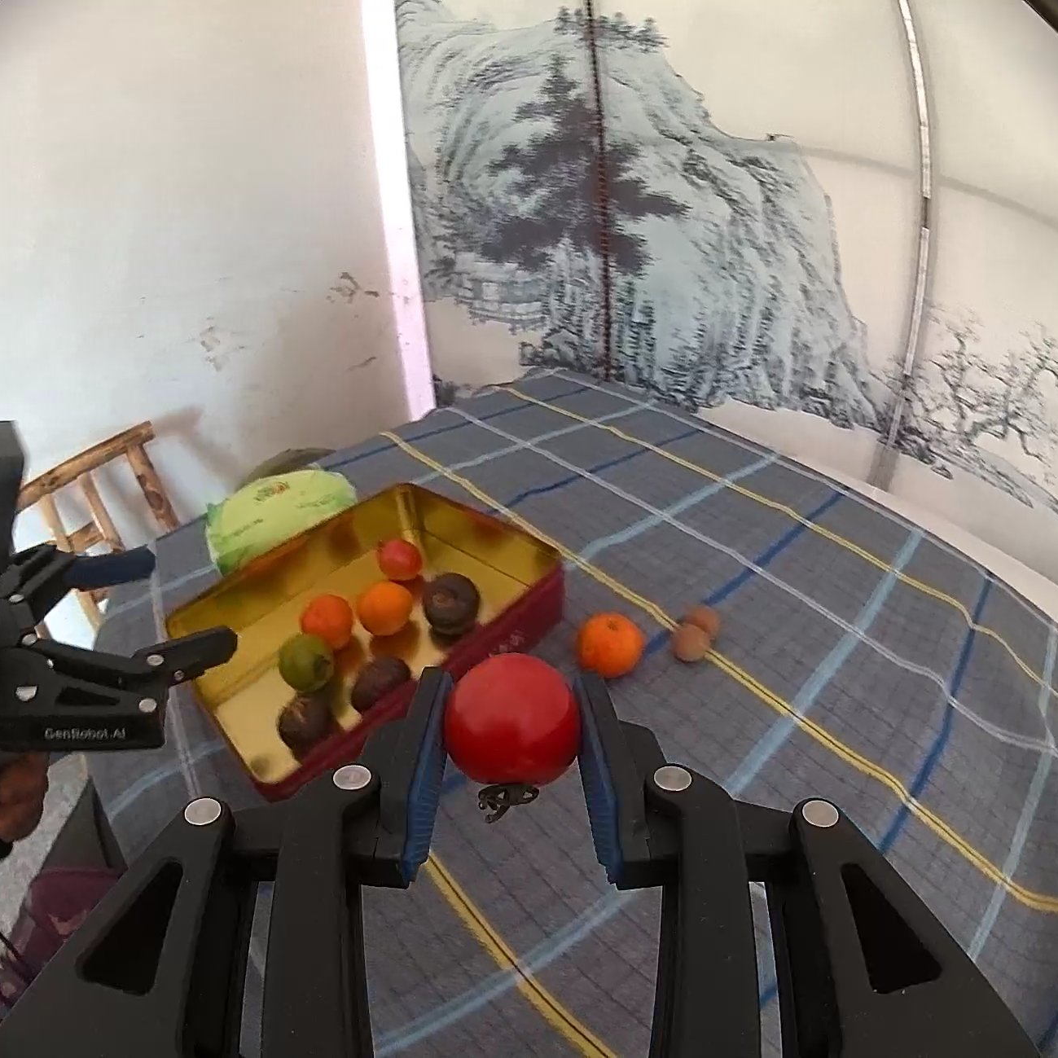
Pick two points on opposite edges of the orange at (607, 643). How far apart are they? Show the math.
Real size ≈ 4.1 cm
Edge pixels: (579, 631), (640, 657)
Size in pixels = √((640 - 579)² + (657 - 631)²) = 66 px
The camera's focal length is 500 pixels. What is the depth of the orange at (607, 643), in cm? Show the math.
Depth = focal length · real size / size in pixels = 500 · 4.1 / 66 = 31.1 cm
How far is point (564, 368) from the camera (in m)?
0.90
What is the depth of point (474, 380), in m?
1.07
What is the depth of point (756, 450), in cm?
56.9
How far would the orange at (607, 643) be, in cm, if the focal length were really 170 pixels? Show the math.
Depth = focal length · real size / size in pixels = 170 · 4.1 / 66 = 10.6 cm
